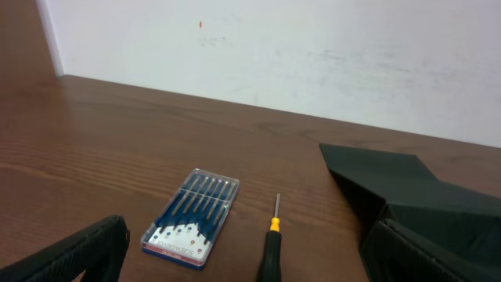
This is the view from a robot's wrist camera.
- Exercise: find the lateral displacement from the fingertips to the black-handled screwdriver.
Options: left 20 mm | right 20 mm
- right 20 mm
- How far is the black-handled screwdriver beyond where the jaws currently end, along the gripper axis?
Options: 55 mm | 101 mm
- 101 mm
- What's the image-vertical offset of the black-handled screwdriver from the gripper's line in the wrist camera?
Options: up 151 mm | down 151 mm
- down 151 mm
